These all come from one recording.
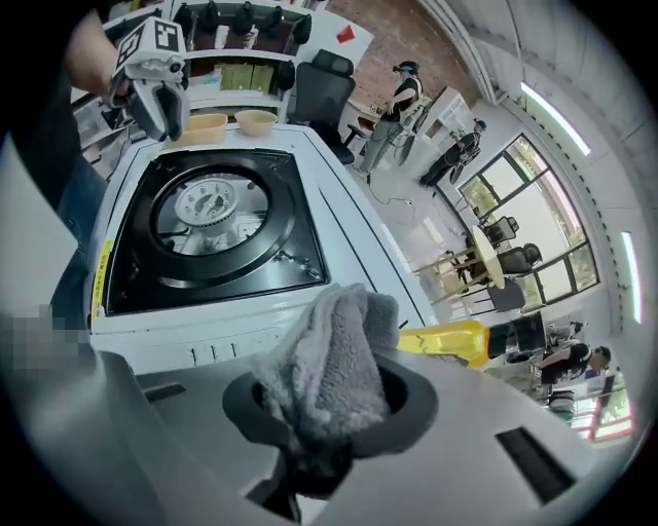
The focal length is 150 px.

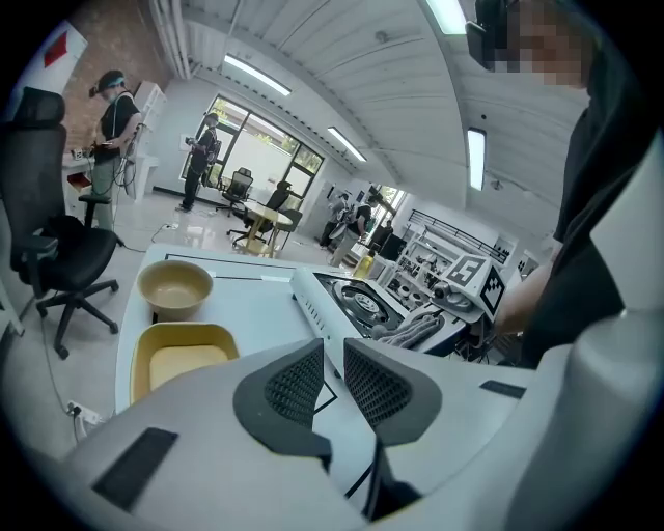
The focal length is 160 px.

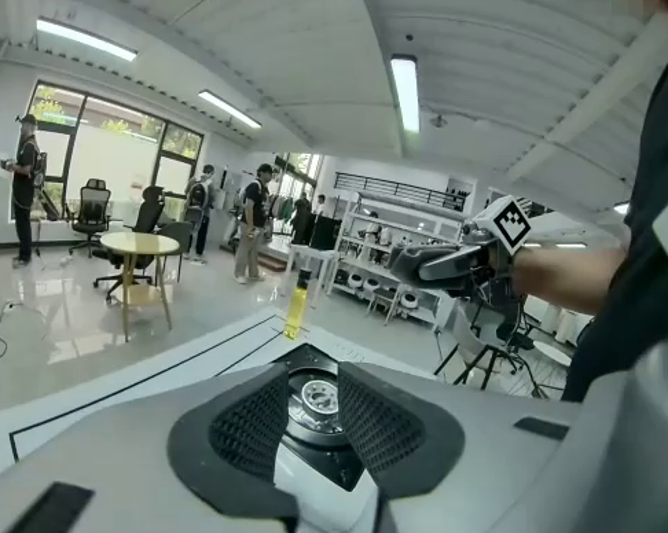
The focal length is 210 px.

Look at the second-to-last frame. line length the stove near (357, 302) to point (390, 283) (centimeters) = 381.8
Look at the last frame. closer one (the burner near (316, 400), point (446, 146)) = burner near (316, 400)
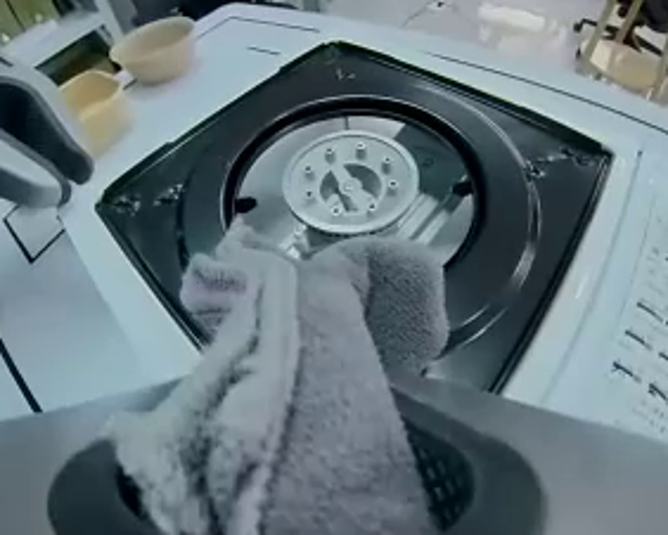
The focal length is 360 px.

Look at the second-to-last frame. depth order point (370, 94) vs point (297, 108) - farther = point (297, 108)
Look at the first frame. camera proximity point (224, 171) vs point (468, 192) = point (224, 171)
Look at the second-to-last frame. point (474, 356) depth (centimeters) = 162.6
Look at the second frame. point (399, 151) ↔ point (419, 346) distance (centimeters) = 385.9
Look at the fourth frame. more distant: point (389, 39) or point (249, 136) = point (389, 39)
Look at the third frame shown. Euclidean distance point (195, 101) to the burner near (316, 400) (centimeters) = 508.6
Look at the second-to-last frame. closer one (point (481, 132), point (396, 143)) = point (481, 132)
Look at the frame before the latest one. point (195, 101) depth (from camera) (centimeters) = 289.5
